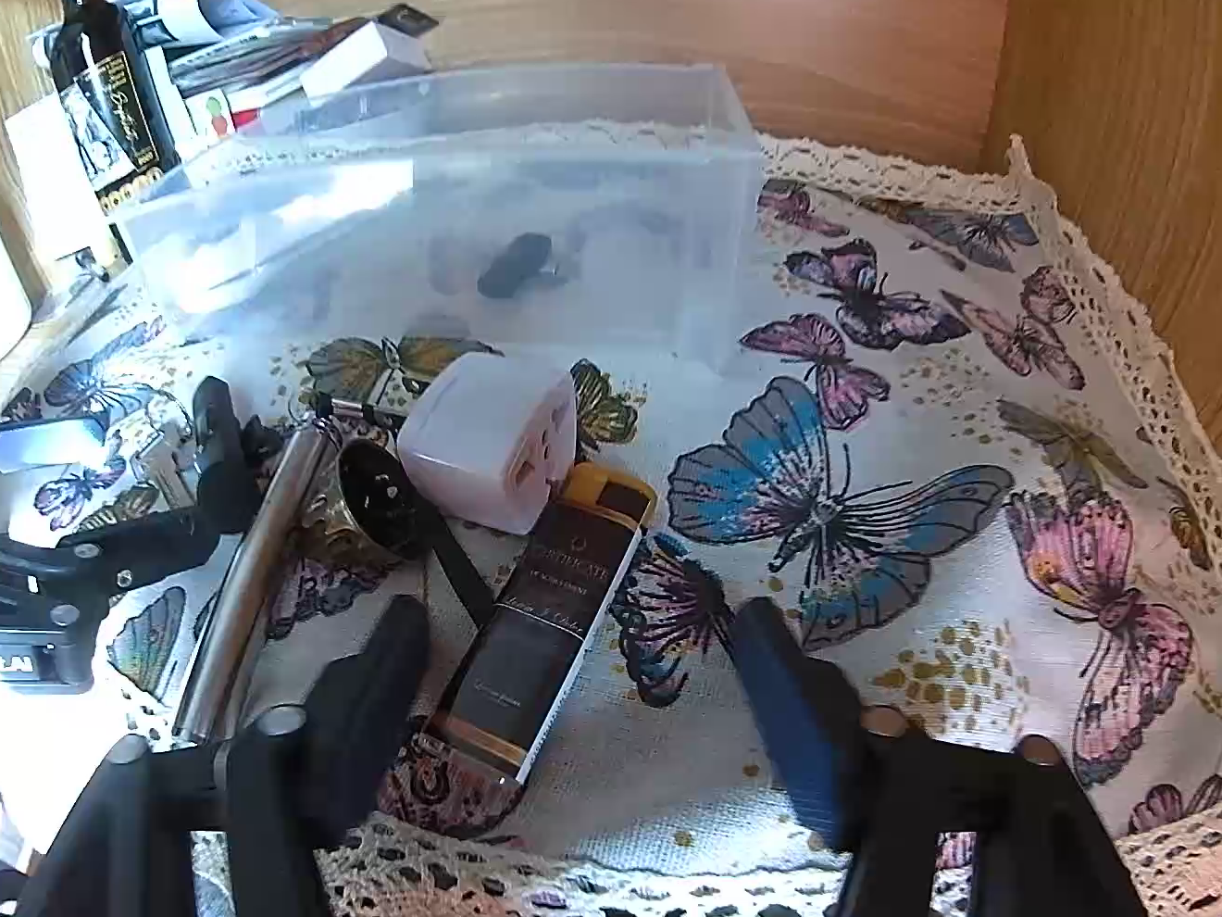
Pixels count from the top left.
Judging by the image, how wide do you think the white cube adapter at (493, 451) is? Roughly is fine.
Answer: I'd put it at 4 centimeters.
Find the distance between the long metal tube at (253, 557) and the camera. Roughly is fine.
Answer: Approximately 12 centimeters.
